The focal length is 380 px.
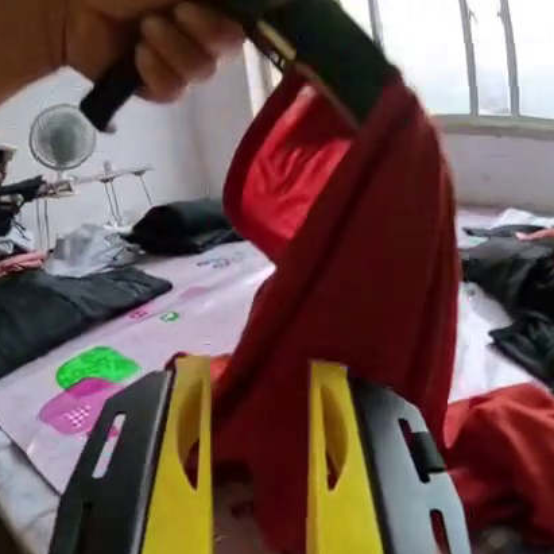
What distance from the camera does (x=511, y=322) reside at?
70.2 cm

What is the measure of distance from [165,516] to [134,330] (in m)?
0.80

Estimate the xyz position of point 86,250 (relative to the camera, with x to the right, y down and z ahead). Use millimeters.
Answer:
(-810, -142, 1514)

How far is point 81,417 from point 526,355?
2.422ft

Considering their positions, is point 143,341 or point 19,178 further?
point 19,178

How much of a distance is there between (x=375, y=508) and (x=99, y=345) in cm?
78.5

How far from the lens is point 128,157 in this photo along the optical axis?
271.1 centimetres

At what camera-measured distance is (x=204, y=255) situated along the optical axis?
1.49 meters

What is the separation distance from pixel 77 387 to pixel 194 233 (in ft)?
3.38

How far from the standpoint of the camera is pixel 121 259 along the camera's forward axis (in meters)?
1.49

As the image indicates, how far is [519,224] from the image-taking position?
1.49 meters

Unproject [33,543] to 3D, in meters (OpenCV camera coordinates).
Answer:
(-0.264, 0.273, 0.280)

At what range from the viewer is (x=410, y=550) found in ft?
0.18

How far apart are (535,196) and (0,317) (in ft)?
8.56

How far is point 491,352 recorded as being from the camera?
0.60 m

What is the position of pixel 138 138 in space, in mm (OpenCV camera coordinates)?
(-1043, -1107, 2758)

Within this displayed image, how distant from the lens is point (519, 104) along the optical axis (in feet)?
6.84

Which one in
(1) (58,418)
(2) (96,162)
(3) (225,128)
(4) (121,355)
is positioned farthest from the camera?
(3) (225,128)

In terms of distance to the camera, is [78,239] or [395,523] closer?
[395,523]

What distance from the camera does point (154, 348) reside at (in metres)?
0.71

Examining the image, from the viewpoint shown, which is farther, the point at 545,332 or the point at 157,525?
the point at 545,332

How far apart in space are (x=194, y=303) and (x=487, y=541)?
797mm

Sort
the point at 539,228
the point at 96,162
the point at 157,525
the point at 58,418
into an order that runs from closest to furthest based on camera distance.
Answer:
1. the point at 157,525
2. the point at 58,418
3. the point at 539,228
4. the point at 96,162
